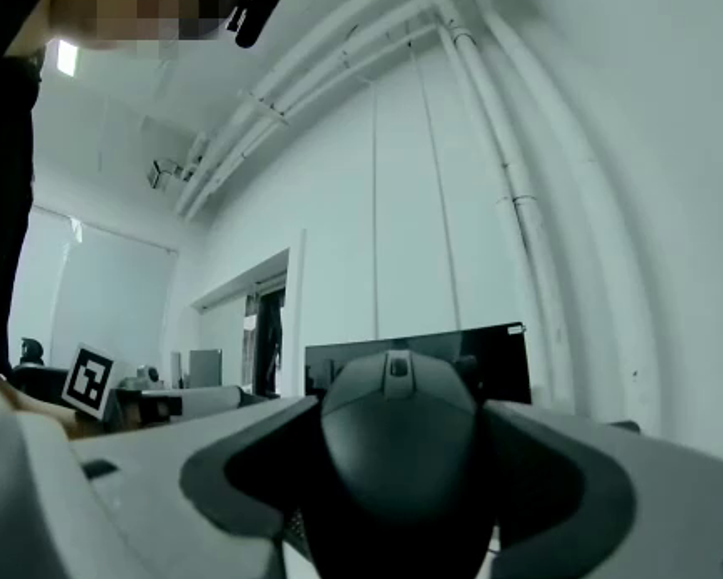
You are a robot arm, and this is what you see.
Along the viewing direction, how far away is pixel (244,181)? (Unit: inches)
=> ~93.4 inches
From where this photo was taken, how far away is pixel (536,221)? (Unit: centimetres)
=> ~52.4 centimetres
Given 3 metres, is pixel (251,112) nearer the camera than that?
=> yes
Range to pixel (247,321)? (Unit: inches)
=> ~76.3 inches
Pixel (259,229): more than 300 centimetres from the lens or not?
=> no
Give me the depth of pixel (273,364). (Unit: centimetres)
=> ~188.0 centimetres
